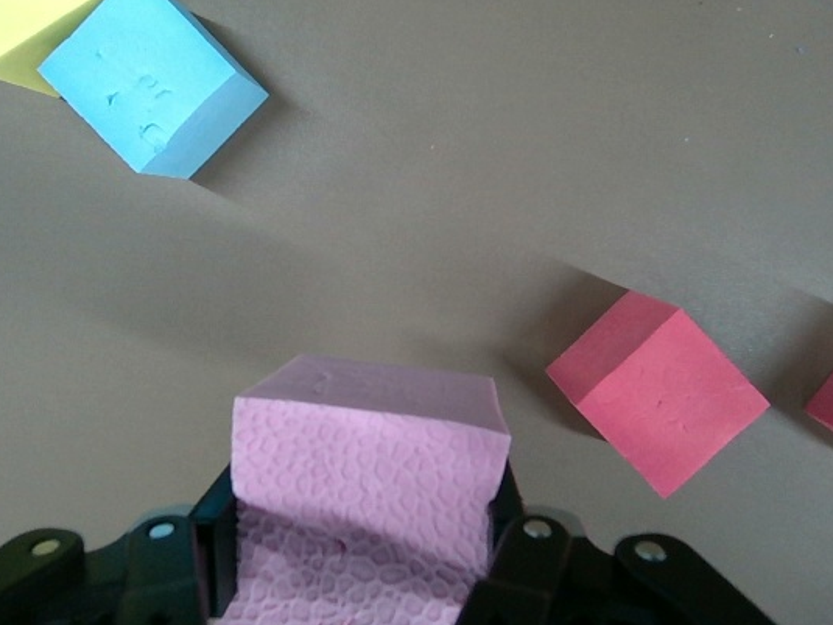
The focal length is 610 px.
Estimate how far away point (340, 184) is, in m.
0.311
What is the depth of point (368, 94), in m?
0.306
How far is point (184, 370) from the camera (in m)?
0.323
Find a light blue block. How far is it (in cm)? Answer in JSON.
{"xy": [142, 69], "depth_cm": 24.9}
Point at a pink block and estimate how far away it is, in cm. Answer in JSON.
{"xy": [646, 377], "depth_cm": 25.7}
